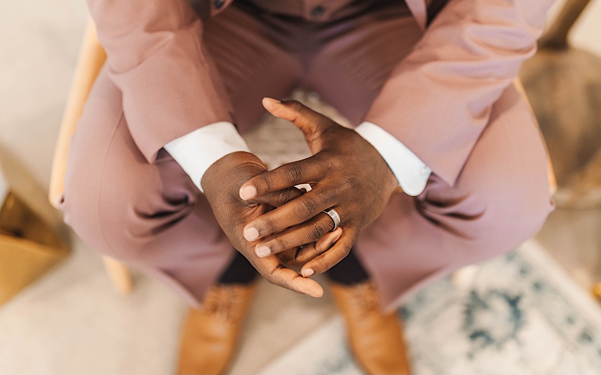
In reality, the white shirt cuff at (205,148) is 0.074 m wide.
The estimated width of the brown leather shoe at (214,329) is 0.093 m.
When the white shirt cuff at (205,148) and the brown leather shoe at (214,329) are compared by distance to the camera, the closer is the white shirt cuff.
The dark sock at (348,271) appears at a camera distance of 0.892 m.
